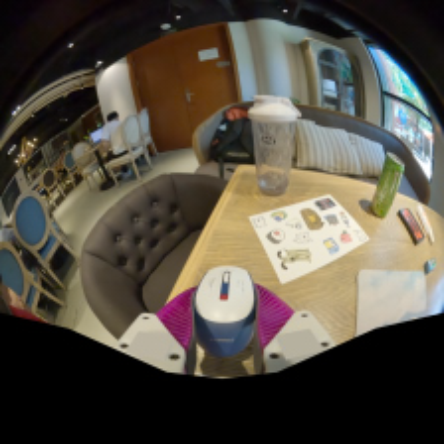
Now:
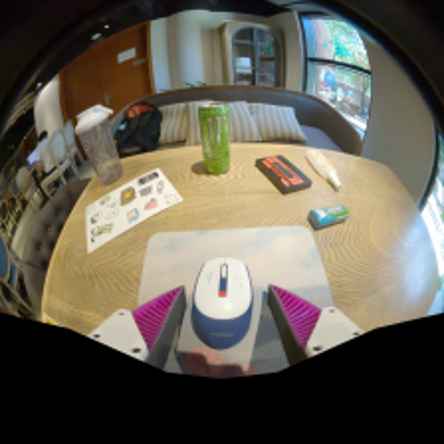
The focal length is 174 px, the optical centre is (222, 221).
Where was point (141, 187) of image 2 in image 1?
[324, 213]
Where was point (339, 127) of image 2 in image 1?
[416, 173]
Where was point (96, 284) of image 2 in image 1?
hidden
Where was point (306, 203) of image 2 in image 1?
[422, 254]
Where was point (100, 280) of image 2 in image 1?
hidden
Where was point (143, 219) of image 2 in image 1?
[344, 252]
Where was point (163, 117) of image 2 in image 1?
hidden
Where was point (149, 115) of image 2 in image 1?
hidden
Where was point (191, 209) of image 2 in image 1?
[377, 249]
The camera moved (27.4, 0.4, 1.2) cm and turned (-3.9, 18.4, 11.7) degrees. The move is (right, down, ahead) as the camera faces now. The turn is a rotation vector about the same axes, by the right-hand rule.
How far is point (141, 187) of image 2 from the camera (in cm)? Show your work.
In image 1: (324, 213)
Lens distortion: too large to triangulate
Depth by eye ≈ 35.7 cm
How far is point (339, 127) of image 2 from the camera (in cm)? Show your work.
In image 1: (416, 173)
Lens distortion: too large to triangulate
Depth by eye ≈ 88.9 cm
